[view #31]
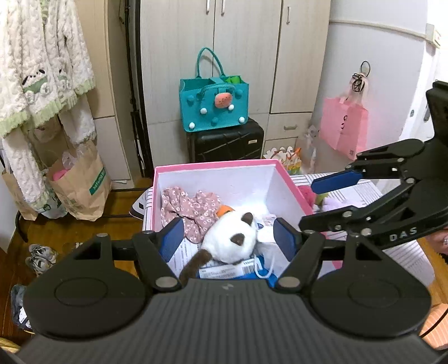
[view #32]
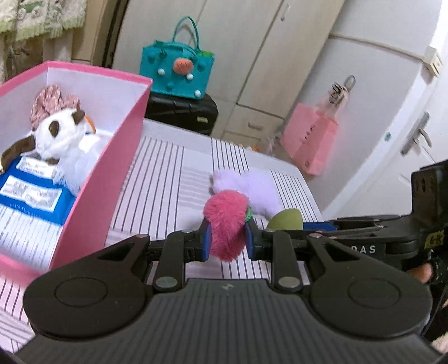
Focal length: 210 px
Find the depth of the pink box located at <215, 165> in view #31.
about 331 millimetres
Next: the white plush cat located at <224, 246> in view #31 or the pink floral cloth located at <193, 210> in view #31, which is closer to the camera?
the white plush cat
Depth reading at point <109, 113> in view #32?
about 286 millimetres
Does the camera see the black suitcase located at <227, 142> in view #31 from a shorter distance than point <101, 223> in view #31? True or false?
true
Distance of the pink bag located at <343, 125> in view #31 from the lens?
about 953 millimetres
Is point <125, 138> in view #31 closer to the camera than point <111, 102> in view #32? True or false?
false
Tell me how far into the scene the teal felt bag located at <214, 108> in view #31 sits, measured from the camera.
about 851 millimetres
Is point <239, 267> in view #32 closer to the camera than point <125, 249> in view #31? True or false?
false
